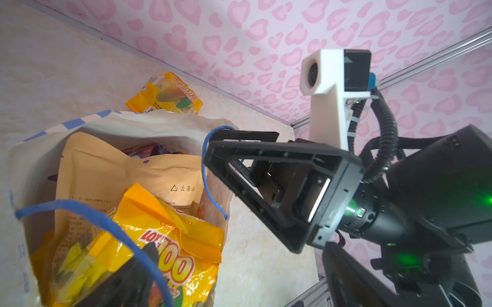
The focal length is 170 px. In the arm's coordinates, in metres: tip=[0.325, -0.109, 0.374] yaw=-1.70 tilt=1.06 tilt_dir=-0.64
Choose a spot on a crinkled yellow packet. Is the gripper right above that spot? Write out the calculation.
Crinkled yellow packet: pixel (173, 255)
Spot straight below the gripper: (161, 243)
Error right in the picture ~ 0.012 m
Error up in the picture ~ -0.010 m
Picture right, in the arm's axes = (cos(yaw), sin(yaw)) = (cos(-1.70), sin(-1.70)) = (-0.129, -0.992)
Picture up, in the arm's axes = (-sin(yaw), cos(yaw)) = (0.992, -0.129)
Move = error right * picture right + error up * picture up = 0.012 * (-0.129, -0.992) + (-0.010) * (0.992, -0.129) = (-0.011, -0.011) m
Target = tip + move = (0.325, -0.109) + (-0.011, -0.011) = (0.314, -0.120) m
Length of the move = sqrt((-0.011)**2 + (-0.011)**2) = 0.016 m
Lined up (within 0.02 m)? 0.016 < 0.02, so yes
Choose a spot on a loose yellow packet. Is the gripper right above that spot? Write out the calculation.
Loose yellow packet: pixel (164, 94)
Spot straight below the gripper: (161, 243)
Error right in the picture ~ 0.019 m
Error up in the picture ~ 0.307 m
Picture right, in the arm's axes = (cos(yaw), sin(yaw)) = (cos(-1.70), sin(-1.70)) = (-0.129, -0.992)
Picture up, in the arm's axes = (-sin(yaw), cos(yaw)) = (0.992, -0.129)
Move = error right * picture right + error up * picture up = 0.019 * (-0.129, -0.992) + 0.307 * (0.992, -0.129) = (0.302, -0.058) m
Target = tip + move = (0.325, -0.109) + (0.302, -0.058) = (0.627, -0.167) m
Length of the move = sqrt(0.302**2 + (-0.058)**2) = 0.308 m
Lined up (within 0.02 m)? 0.308 >= 0.02, so no
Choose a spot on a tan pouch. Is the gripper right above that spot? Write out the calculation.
Tan pouch: pixel (106, 170)
Spot straight below the gripper: (161, 243)
Error right in the picture ~ -0.057 m
Error up in the picture ~ 0.073 m
Picture right, in the arm's axes = (cos(yaw), sin(yaw)) = (cos(-1.70), sin(-1.70)) = (-0.129, -0.992)
Picture up, in the arm's axes = (-sin(yaw), cos(yaw)) = (0.992, -0.129)
Move = error right * picture right + error up * picture up = -0.057 * (-0.129, -0.992) + 0.073 * (0.992, -0.129) = (0.080, 0.047) m
Target = tip + move = (0.325, -0.109) + (0.080, 0.047) = (0.405, -0.062) m
Length of the move = sqrt(0.080**2 + 0.047**2) = 0.093 m
Lined up (within 0.02 m)? 0.093 >= 0.02, so no
